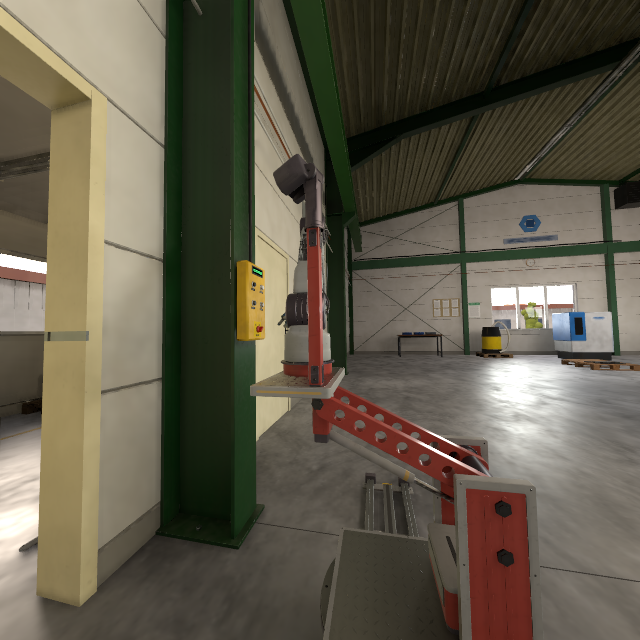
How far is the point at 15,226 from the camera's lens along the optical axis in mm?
3479

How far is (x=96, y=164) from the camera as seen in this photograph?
1.083 meters

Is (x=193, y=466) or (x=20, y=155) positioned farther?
(x=20, y=155)

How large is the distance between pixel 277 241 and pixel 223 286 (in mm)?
1852

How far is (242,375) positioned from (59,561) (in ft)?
3.182

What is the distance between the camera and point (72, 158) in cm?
108.1

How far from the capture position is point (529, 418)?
294.8 centimetres

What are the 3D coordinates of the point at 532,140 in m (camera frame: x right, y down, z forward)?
(6.500, -5.491, 7.823)

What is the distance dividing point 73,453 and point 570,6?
8.698m

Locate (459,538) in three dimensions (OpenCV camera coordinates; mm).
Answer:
(336, 526, 616)

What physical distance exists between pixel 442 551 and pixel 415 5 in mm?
6604

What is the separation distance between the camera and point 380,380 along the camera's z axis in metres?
5.319

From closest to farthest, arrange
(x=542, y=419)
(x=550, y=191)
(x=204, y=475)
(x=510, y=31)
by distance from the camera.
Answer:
(x=204, y=475) < (x=542, y=419) < (x=510, y=31) < (x=550, y=191)

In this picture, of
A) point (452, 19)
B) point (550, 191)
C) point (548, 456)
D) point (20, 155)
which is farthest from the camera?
point (550, 191)

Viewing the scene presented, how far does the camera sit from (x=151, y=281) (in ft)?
4.431

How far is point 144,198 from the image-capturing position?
1322mm

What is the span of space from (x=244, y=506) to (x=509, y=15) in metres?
7.852

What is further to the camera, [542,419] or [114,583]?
[542,419]

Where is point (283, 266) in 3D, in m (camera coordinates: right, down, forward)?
(-0.475, -0.696, 3.329)

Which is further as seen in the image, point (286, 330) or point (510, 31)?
point (510, 31)

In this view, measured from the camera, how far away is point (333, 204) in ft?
21.080

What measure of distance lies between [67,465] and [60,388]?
307 mm

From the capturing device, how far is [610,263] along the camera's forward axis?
927.6 centimetres
